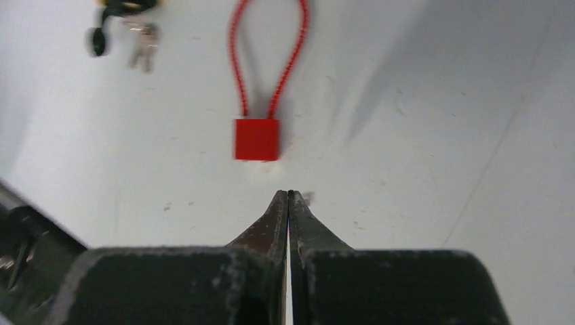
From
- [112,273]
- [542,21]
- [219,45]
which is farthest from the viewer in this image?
[219,45]

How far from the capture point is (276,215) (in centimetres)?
10.6

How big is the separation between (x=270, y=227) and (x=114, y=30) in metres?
0.272

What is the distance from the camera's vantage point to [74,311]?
3.1cm

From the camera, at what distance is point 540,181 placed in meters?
0.180

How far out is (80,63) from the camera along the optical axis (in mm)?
279

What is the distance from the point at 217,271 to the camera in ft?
0.109

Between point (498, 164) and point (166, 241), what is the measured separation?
0.266m

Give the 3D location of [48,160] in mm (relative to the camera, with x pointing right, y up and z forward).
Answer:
(-248, 4, 297)

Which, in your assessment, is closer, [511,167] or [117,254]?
[117,254]

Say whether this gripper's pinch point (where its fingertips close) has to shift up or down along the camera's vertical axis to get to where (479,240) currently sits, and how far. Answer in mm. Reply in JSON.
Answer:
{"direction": "down", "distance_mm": 34}

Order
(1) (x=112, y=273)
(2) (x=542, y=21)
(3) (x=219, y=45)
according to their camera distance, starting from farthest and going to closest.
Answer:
(3) (x=219, y=45), (2) (x=542, y=21), (1) (x=112, y=273)

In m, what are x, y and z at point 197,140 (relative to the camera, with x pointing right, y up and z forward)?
(-0.078, 0.020, 0.247)

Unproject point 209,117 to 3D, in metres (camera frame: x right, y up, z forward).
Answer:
(-0.067, 0.039, 0.242)

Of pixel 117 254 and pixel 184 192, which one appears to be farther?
pixel 184 192

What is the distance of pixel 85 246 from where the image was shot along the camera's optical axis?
0.949 ft

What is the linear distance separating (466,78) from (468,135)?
0.038 m

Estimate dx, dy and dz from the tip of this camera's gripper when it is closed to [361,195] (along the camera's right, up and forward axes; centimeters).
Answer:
(5.3, -0.6, 6.2)

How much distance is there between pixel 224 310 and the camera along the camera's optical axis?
0.100 ft

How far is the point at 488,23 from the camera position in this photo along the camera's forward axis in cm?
18.4

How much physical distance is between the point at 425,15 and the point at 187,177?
0.219 m

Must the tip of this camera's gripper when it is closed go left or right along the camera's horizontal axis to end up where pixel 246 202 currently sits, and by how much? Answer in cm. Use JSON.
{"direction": "left", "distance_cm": 3.5}

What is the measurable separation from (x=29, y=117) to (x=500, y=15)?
0.425 meters

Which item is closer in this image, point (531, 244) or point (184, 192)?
point (531, 244)

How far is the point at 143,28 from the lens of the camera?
247 millimetres

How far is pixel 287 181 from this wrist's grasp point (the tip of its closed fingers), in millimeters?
77

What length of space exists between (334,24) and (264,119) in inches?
3.39
